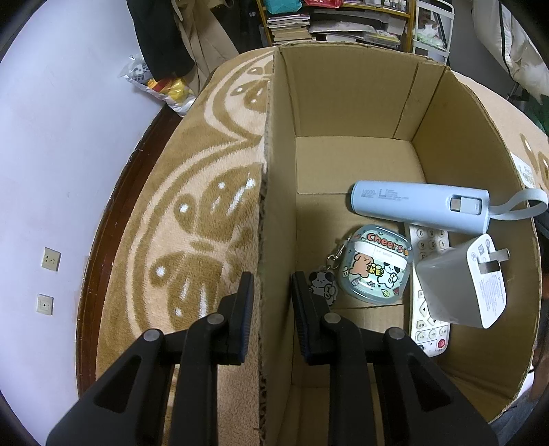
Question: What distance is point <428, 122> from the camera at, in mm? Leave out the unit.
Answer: 143

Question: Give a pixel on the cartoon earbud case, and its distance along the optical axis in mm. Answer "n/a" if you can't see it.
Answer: <373, 264>, 134 mm

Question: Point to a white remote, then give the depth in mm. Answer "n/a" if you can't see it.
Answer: <429, 308>, 120 mm

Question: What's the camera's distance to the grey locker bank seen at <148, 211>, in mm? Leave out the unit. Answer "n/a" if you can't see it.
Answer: n/a

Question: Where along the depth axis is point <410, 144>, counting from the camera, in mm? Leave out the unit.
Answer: 185

